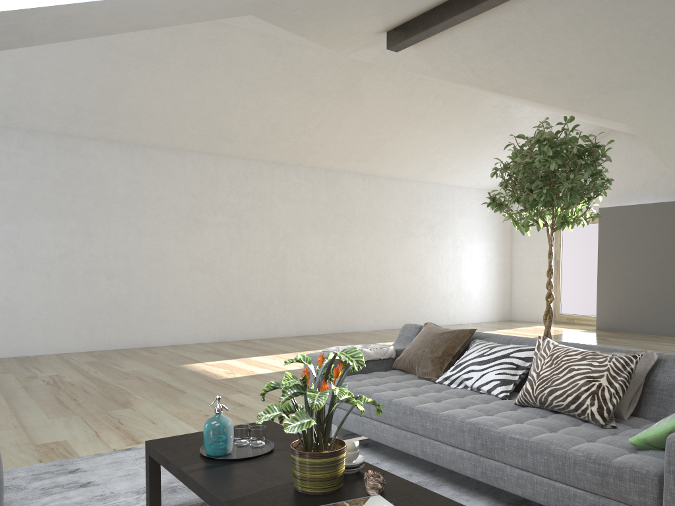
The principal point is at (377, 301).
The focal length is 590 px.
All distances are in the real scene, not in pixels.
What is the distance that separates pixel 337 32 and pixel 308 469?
185 inches

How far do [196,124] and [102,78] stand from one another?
1.40 meters

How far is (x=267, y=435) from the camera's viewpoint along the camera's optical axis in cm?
263

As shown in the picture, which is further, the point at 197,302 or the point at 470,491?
the point at 197,302

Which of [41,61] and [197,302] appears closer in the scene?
[41,61]

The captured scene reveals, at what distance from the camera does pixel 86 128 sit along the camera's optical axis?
7358mm

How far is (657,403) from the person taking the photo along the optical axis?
265cm

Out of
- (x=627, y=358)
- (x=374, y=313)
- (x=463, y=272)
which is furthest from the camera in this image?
(x=463, y=272)

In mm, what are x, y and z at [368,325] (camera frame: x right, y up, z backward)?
(-164, -423, -10467)

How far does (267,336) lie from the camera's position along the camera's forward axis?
9.26m

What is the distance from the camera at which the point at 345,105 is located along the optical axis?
815 centimetres

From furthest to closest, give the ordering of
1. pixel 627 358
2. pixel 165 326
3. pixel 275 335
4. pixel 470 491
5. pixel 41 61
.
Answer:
pixel 275 335
pixel 165 326
pixel 41 61
pixel 470 491
pixel 627 358

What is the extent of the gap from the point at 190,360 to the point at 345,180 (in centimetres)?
448

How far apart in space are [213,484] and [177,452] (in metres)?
0.43

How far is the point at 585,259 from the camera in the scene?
11587 mm

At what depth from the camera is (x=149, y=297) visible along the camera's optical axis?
26.7ft

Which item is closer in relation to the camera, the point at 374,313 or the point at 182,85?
the point at 182,85

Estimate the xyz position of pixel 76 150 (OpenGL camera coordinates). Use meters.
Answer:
(-3.86, 1.93, -7.49)

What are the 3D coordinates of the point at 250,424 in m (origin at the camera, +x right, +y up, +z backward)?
(-0.61, -0.59, -2.82)

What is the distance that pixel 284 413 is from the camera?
193cm

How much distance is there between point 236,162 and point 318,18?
449cm

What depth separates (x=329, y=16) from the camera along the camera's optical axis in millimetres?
4700

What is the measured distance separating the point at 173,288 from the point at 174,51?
326cm
